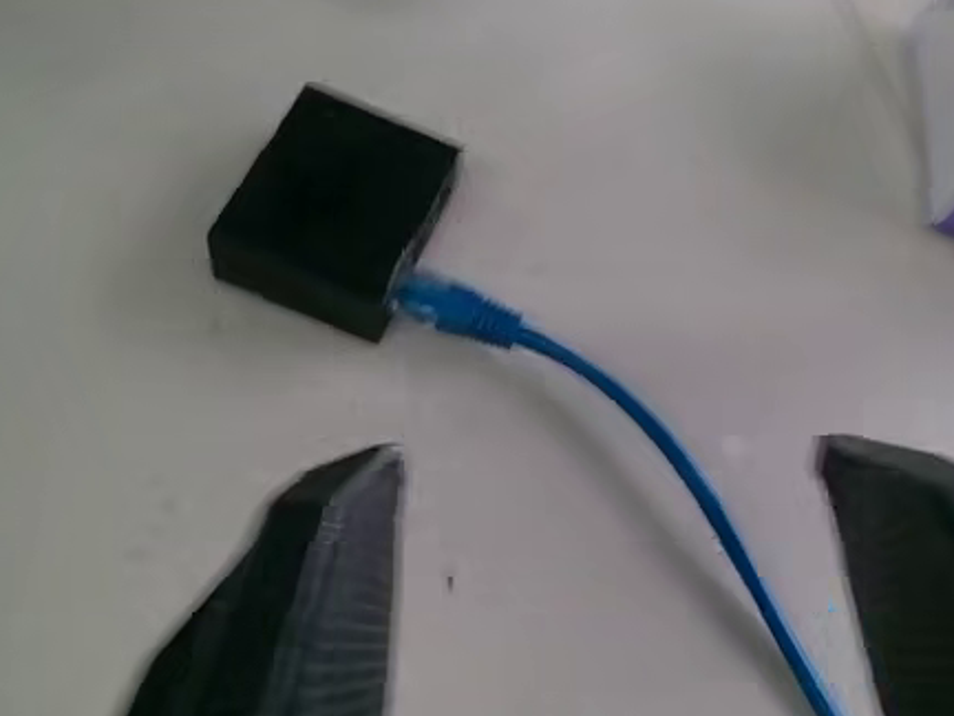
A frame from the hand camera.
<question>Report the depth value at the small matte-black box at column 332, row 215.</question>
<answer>21.4 cm.</answer>
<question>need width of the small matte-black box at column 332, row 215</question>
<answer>Around 4.5 cm, I'd say.</answer>
